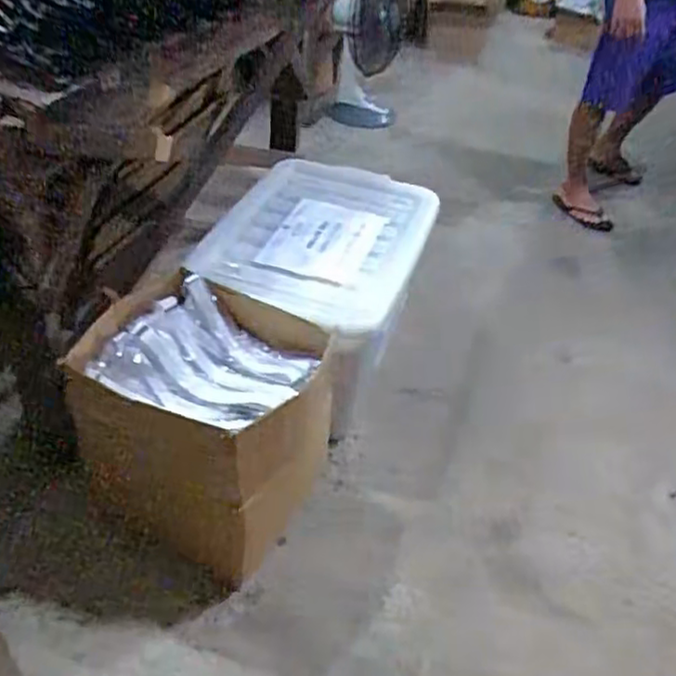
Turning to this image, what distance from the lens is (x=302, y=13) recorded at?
1926mm

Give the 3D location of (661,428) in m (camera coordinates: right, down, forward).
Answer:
(0.812, 0.227, 1.746)

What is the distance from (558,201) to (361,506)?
1.650 m

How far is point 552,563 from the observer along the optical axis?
134.4cm

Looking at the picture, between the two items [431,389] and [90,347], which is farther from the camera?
[431,389]

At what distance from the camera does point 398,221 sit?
59.25 inches

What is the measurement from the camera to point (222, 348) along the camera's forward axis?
1265mm

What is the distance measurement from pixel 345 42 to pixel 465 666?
1.837m

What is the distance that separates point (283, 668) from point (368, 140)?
206.6cm

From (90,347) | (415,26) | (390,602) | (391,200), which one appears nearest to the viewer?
(90,347)

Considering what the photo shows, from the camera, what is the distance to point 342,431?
4.704 ft

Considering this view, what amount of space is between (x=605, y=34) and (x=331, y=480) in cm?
146.6

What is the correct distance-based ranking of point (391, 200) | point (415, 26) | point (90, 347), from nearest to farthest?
1. point (90, 347)
2. point (391, 200)
3. point (415, 26)

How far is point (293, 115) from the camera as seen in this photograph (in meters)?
2.668

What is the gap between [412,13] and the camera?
2.295m

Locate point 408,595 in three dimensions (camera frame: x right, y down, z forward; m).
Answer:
(0.127, 0.467, 1.261)

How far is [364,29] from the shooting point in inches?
86.84

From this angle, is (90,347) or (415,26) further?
(415,26)

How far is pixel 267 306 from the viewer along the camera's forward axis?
128.1cm

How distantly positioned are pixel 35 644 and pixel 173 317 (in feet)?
1.918

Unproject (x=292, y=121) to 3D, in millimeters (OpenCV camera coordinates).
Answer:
(-175, -844, 2708)

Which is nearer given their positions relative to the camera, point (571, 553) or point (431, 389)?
point (571, 553)

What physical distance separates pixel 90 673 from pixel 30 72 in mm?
916
